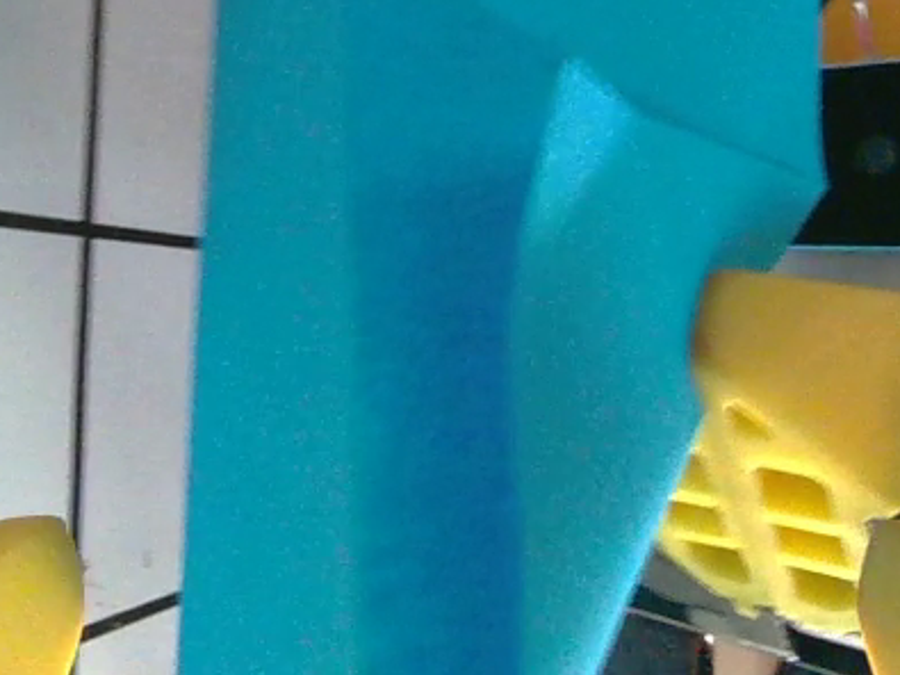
the turquoise sheet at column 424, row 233 lateral offset from jaws: left 0.4 centimeters
forward distance from the jaw tips along the gripper's pointing direction to the turquoise sheet: 0.8 centimeters
Cam view up-or-down from the gripper's centerline for the turquoise sheet: up
